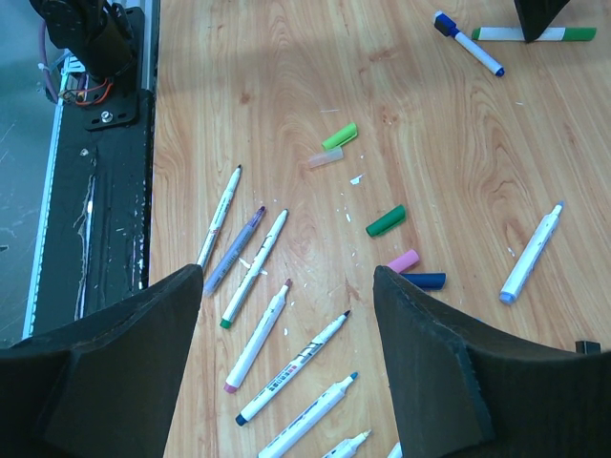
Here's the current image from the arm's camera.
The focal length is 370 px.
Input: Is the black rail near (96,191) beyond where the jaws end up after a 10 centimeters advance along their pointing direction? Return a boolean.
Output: true
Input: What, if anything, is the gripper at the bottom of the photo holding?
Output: The gripper is not holding anything between its fingers.
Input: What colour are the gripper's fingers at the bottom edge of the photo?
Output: Black
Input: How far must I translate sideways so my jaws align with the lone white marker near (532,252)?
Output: right by 21.0 centimeters
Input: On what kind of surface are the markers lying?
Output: A wood-grain surface
